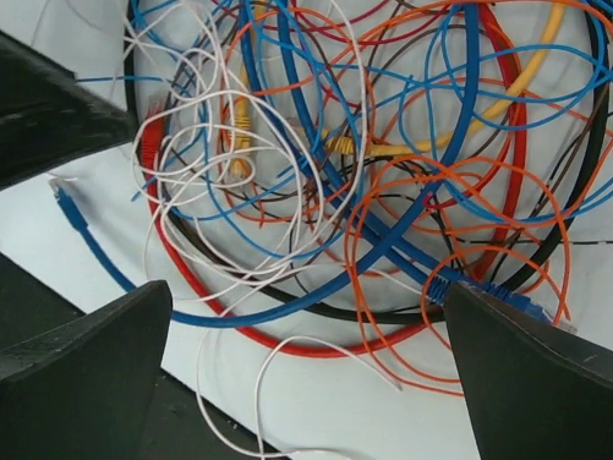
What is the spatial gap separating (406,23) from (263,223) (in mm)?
133

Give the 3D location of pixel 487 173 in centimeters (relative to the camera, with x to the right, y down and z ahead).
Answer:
(8.9, -2.8, 23.5)

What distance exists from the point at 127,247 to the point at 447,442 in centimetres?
22.6

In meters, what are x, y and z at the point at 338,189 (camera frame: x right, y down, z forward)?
(0.017, -0.022, 0.254)

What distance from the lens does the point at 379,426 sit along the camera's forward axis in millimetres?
264

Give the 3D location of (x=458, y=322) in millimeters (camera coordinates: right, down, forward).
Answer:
(44, 27, 137)

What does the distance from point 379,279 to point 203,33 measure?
18.0 centimetres

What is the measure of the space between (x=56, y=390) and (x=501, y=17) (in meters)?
0.246

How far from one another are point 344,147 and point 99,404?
186 mm

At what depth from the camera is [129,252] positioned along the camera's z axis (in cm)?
31.3

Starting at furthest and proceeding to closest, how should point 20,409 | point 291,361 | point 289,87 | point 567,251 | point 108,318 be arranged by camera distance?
point 291,361
point 289,87
point 567,251
point 108,318
point 20,409

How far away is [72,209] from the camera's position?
0.309m

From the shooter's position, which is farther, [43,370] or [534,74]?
[534,74]

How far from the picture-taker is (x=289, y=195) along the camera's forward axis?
27.2 cm

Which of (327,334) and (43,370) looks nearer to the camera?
(43,370)

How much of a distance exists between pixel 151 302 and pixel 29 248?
0.261 meters

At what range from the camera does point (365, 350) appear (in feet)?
0.859

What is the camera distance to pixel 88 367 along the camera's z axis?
0.095 m

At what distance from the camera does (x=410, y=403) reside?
0.847 feet

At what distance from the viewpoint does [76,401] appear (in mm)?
90

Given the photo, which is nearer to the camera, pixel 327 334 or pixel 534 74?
pixel 534 74

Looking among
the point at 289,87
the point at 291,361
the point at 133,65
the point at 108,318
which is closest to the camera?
the point at 108,318

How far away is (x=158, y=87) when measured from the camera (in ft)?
0.988
